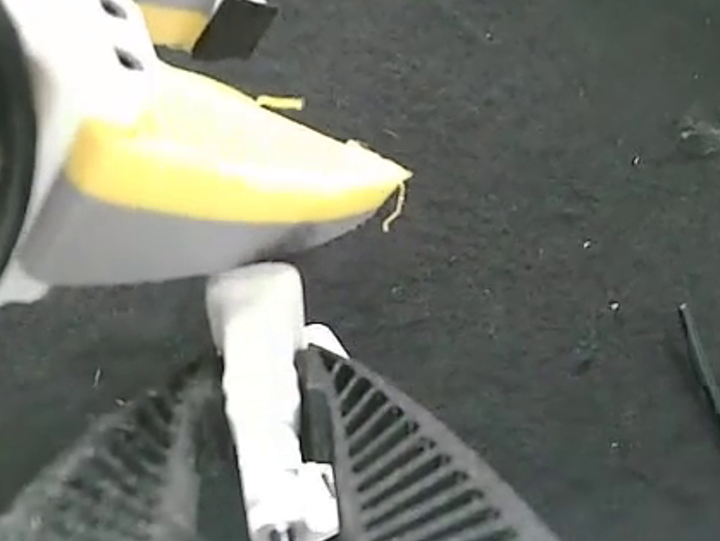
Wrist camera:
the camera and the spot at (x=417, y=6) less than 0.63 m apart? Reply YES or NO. YES
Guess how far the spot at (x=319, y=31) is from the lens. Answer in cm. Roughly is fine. 28 cm
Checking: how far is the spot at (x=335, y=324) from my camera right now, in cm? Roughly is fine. 22 cm
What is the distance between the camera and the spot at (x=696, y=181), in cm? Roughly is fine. 28 cm
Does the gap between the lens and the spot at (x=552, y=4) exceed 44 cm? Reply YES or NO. NO
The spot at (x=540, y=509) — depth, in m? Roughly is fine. 0.21 m
